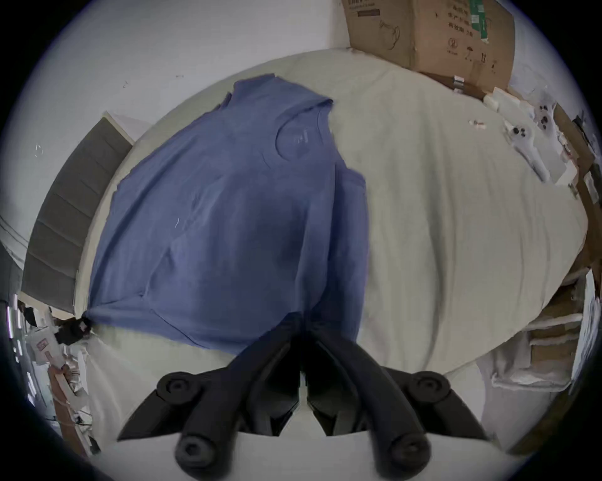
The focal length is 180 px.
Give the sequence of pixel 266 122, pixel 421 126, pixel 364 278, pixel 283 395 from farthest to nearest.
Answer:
pixel 266 122 → pixel 421 126 → pixel 364 278 → pixel 283 395

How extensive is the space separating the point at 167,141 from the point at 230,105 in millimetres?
208

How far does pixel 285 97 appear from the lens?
0.859ft

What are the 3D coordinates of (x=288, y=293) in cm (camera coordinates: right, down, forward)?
(-0.9, 4.0, 13.1)

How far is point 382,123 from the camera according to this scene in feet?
0.607

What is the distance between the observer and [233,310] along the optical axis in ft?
0.446

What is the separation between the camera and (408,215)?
0.130 m

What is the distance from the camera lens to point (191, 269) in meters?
0.160

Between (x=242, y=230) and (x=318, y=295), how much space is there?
0.300ft

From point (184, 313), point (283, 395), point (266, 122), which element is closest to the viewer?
point (283, 395)

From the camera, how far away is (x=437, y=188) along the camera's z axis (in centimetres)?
13.3

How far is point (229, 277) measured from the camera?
0.484 feet

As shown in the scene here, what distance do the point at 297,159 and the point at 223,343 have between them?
0.197 m

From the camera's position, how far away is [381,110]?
19.9 cm

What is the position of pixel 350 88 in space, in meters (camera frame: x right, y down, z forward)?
(0.094, -0.289, 0.247)

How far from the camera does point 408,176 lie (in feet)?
0.476

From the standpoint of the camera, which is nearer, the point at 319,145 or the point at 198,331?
the point at 198,331

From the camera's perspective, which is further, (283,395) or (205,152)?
(205,152)

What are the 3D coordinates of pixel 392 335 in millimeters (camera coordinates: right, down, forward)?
(62, 64, 100)

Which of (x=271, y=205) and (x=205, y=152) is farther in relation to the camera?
(x=205, y=152)

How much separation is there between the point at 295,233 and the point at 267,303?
61 millimetres

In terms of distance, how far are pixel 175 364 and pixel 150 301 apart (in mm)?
81

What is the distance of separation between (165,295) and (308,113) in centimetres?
30.6
